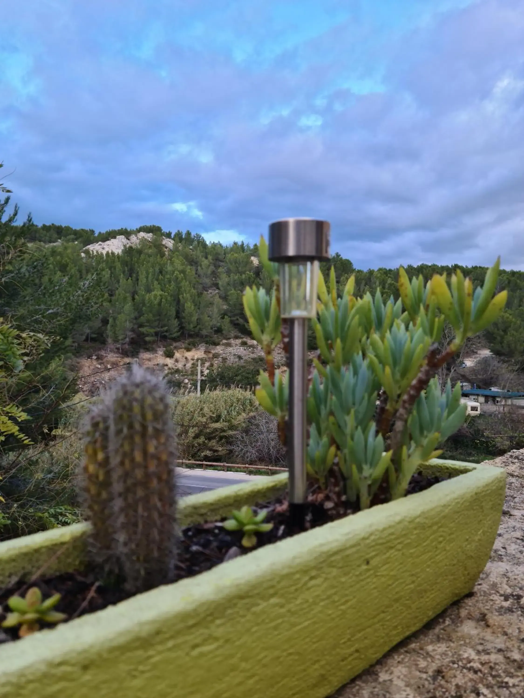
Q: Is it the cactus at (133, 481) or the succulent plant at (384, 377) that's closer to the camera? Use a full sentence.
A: The cactus at (133, 481) and the succulent plant at (384, 377) differ in depth, and the closer of them is the cactus.
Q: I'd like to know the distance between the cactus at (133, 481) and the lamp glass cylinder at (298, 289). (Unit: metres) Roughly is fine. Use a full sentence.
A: Measured in 3D, the distance from the cactus at (133, 481) to the lamp glass cylinder at (298, 289) is 0.23 metres.
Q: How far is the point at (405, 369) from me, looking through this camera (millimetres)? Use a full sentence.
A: The point at (405, 369) has a depth from the camera of 707 millimetres.
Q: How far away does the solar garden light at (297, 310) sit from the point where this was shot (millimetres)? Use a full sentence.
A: In this image, the depth of the solar garden light at (297, 310) is roughly 679 millimetres.
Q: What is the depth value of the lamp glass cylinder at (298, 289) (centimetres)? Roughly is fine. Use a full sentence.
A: The z-distance from the camera to the lamp glass cylinder at (298, 289) is 68 centimetres.
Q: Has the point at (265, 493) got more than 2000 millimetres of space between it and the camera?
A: No.
